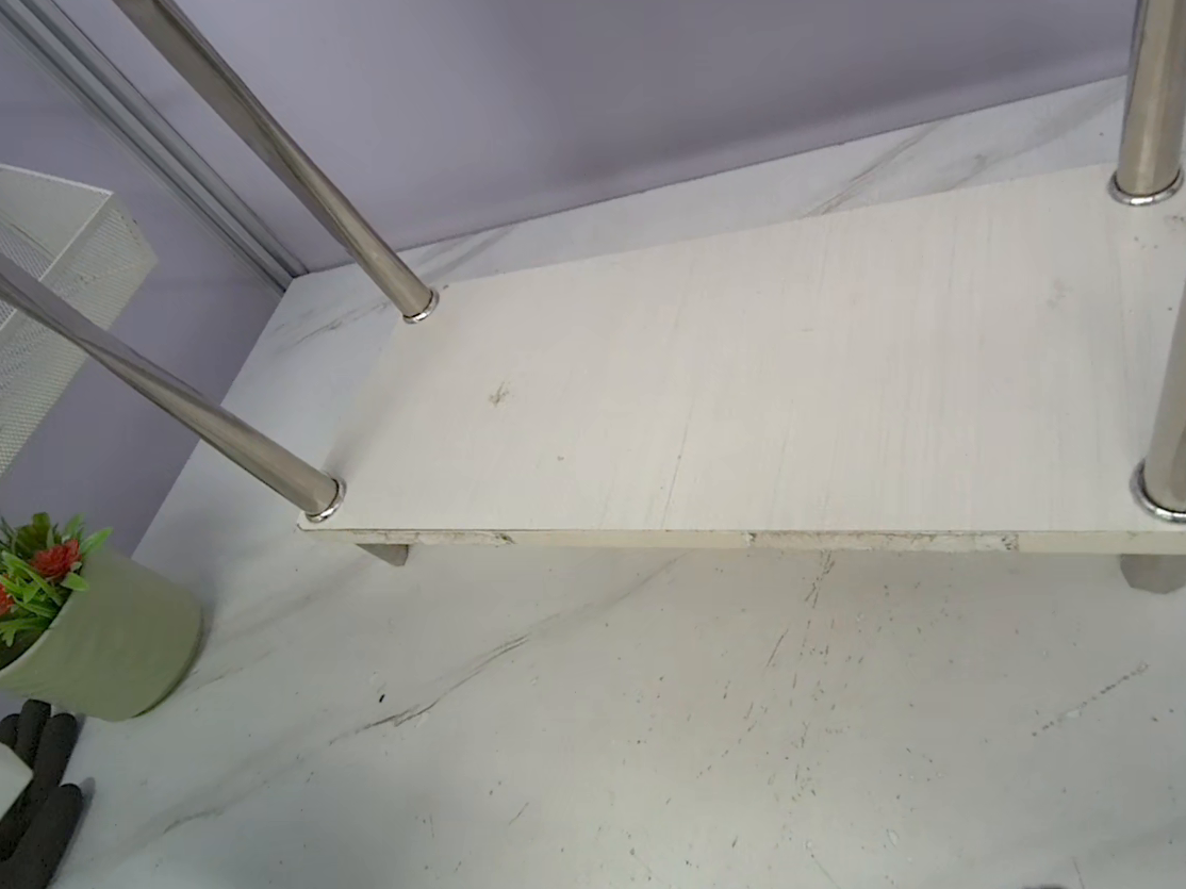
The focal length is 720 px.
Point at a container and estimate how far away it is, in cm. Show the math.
Pixel: (112, 657)
Edges: (60, 608), (139, 712)
Apparent size = sqrt((139 - 60)**2 + (712 - 608)**2) = 131 px
Actual size ~ 9.0 cm
Depth = focal length * actual size / apparent size = 720 * 9.0 / 131 = 49.5 cm
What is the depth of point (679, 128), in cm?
60.3
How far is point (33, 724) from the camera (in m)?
0.537
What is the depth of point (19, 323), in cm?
48.1
